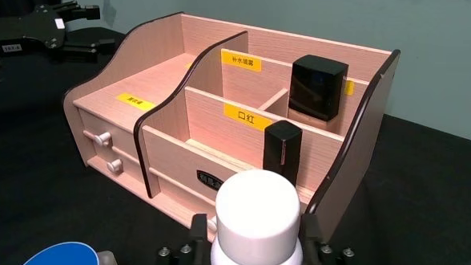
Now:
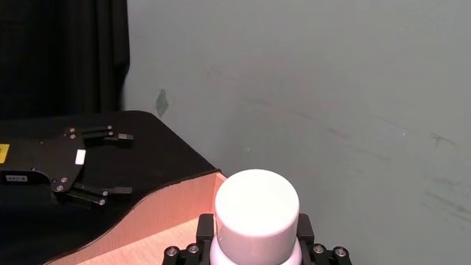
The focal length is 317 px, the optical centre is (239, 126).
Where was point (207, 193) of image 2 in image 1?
[178, 33]
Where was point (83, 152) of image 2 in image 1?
[60, 20]
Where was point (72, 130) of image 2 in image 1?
[42, 7]
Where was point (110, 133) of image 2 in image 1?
[77, 6]
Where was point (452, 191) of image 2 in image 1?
out of view
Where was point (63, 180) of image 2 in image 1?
[54, 40]
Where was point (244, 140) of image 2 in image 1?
[196, 12]
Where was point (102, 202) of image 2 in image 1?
[93, 51]
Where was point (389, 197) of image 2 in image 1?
[321, 5]
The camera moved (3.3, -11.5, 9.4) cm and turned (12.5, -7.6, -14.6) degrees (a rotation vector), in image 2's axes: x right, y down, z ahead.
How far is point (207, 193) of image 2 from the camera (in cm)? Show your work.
Same point in image 1: (178, 33)
Lens distortion: small
Corrected for the turn = (178, 33) rotated by (-12.5, 7.6, 14.6) degrees = (238, 98)
Disparity in y = 98 - 193 = -95 px
Pixels from centre = 98 - 126 = -28 px
Depth = (focal length * move down - pixels from centre * move ahead) / disparity = (317 * (-11.5) - (-28) * 9.4) / (-95) = (-3645.5 - (-263.2)) / (-95) = -3382.3 / (-95) = 35.6 cm
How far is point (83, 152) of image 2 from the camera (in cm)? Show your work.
Same point in image 1: (60, 20)
Lens distortion: small
Corrected for the turn = (60, 20) rotated by (-12.5, 7.6, 14.6) degrees = (140, 64)
Disparity in y = 64 - 152 = -88 px
Pixels from centre = 64 - 126 = -62 px
Depth = (focal length * move down - pixels from centre * move ahead) / disparity = (317 * (-11.5) - (-62) * 9.4) / (-88) = (-3645.5 - (-582.8)) / (-88) = -3062.7 / (-88) = 34.8 cm
